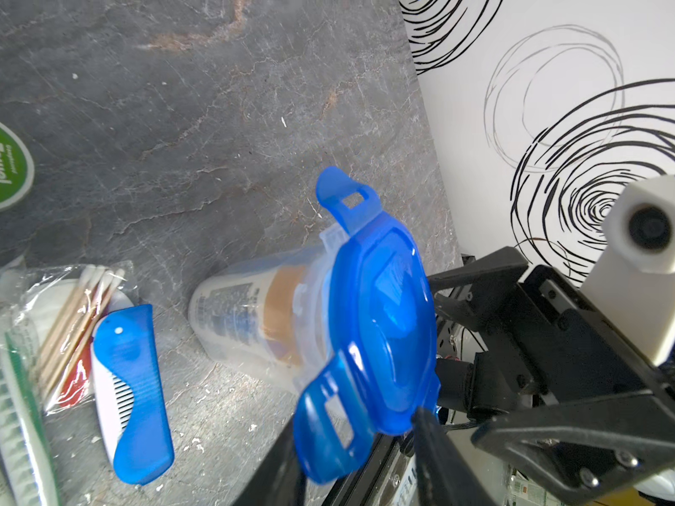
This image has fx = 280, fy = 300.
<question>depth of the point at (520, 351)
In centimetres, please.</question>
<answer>The depth is 18.3 cm.</answer>
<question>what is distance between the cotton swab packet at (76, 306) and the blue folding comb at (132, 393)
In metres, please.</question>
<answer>roughly 0.054 m</answer>
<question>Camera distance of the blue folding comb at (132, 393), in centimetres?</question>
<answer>Roughly 17.2 cm from the viewpoint.</answer>
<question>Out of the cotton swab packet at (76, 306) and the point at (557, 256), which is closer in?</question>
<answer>It looks like the cotton swab packet at (76, 306) is nearer.</answer>
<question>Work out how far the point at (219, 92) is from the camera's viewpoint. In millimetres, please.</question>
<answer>235 mm from the camera.</answer>
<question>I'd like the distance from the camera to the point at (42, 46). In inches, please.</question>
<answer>Around 6.6 in.</answer>
